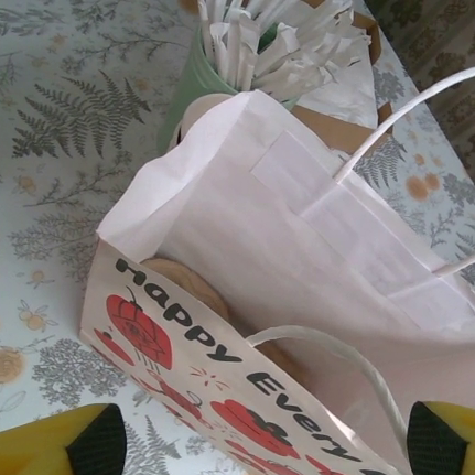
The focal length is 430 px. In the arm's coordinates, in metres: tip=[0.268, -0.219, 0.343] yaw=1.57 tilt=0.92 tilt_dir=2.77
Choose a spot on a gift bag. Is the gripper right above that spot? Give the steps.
Gift bag: at (266, 244)
Spot straight below the gripper: (103, 435)
Error right in the picture ≈ 0.079 m
Error up in the picture ≈ 0.125 m
Picture right, in the arm's axes = (cos(yaw), sin(yaw)) = (cos(1.57), sin(1.57)) = (0.001, 1.000)
Picture up, in the arm's axes = (-sin(yaw), cos(yaw)) = (-1.000, 0.001)
Move = error right · picture right + error up · picture up = 0.079 · (0.001, 1.000) + 0.125 · (-1.000, 0.001) = (-0.125, 0.079) m
Target = tip + move = (0.268, -0.219) + (-0.125, 0.079) = (0.143, -0.140) m
Distance to move = √((-0.125)² + 0.079²) = 0.148 m
Lined up (within 0.02 m)? 0.148 ≥ 0.02, so no
